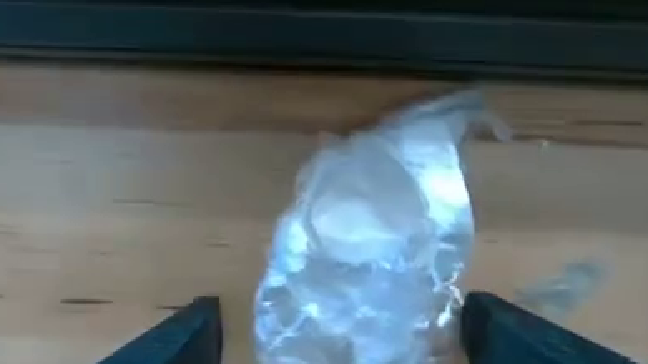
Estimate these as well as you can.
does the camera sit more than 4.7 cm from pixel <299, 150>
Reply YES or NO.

YES

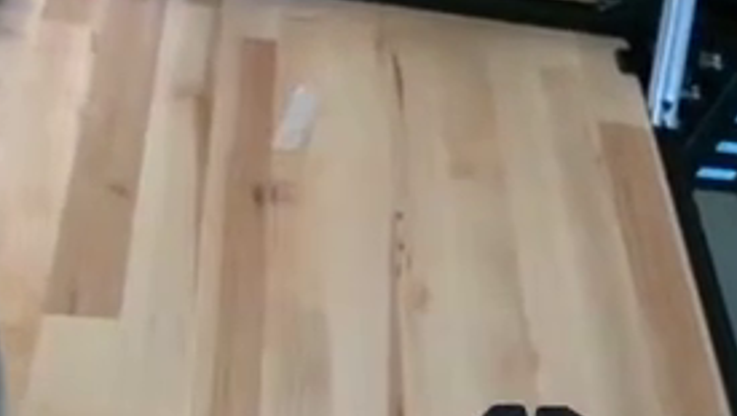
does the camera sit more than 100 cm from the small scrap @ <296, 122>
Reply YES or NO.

NO

